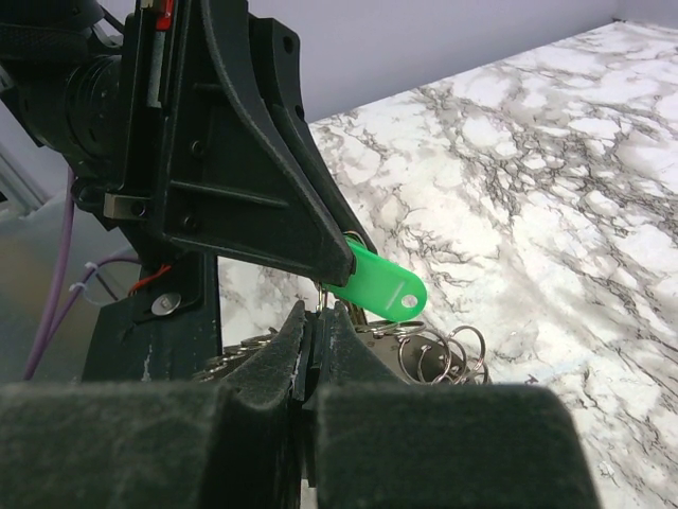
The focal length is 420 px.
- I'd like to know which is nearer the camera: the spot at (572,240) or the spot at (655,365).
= spot at (655,365)
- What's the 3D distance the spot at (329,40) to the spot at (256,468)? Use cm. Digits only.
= 68.9
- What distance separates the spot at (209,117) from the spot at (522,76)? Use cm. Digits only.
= 59.0
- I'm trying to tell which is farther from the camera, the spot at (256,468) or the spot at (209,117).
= spot at (209,117)
